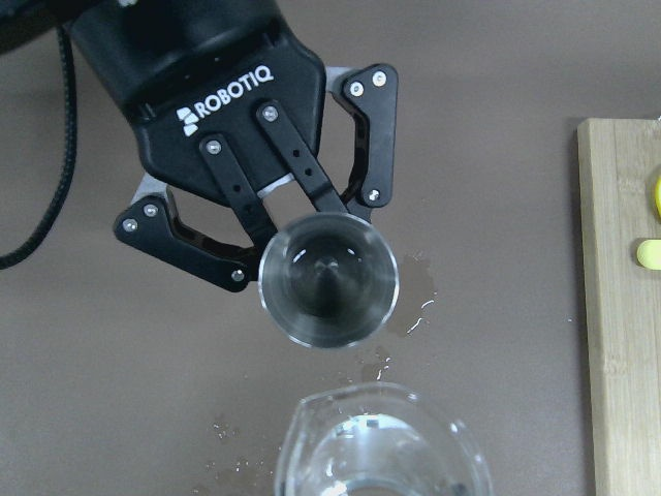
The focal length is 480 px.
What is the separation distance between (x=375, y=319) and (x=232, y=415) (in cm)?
22.1

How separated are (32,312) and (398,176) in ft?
0.957

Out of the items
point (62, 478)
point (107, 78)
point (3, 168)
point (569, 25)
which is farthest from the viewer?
point (569, 25)

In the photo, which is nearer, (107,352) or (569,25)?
(107,352)

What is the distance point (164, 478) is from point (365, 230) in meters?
0.276

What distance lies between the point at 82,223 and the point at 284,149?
238 millimetres

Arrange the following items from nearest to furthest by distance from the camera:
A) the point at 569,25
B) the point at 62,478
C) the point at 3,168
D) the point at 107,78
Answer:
1. the point at 107,78
2. the point at 62,478
3. the point at 3,168
4. the point at 569,25

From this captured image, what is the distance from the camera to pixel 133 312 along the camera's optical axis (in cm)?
35.3

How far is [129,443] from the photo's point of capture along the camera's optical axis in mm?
342

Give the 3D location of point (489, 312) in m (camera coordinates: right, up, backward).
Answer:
(0.118, -0.050, -0.360)

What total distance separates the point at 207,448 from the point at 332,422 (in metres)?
0.092

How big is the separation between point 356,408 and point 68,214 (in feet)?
0.852

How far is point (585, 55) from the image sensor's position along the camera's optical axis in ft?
1.267

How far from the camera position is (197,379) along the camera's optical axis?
1.144 feet

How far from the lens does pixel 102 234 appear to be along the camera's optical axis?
359 millimetres

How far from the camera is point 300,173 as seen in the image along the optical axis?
0.197 m

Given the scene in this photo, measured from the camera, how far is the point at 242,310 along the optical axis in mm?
356

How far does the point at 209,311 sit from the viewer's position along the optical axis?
0.355 meters

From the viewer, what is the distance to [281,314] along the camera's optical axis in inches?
6.80

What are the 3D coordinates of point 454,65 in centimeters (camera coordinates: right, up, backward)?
(9.9, 14.5, -38.3)

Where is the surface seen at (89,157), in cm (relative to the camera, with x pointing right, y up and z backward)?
(-18.6, 6.8, -36.6)

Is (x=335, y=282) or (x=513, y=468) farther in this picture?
(x=513, y=468)
